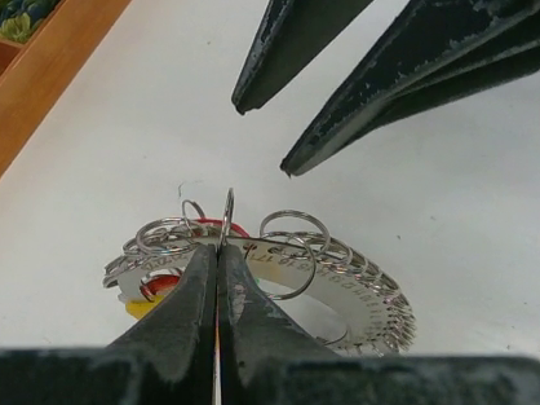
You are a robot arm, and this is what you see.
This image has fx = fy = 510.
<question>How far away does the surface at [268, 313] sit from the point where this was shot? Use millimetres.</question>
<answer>The camera is 95 millimetres from the surface at [268, 313].</answer>
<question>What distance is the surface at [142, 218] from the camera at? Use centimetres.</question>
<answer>31.6 centimetres or so.</answer>
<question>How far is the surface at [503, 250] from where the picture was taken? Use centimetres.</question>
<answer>Maybe 25.9 centimetres.</answer>
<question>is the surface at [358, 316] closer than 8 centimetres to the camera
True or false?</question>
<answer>False.</answer>
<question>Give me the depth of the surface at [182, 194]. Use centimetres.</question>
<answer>I'd say 31.7 centimetres.</answer>
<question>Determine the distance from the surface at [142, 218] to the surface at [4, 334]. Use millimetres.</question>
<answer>I'd say 112 millimetres.</answer>
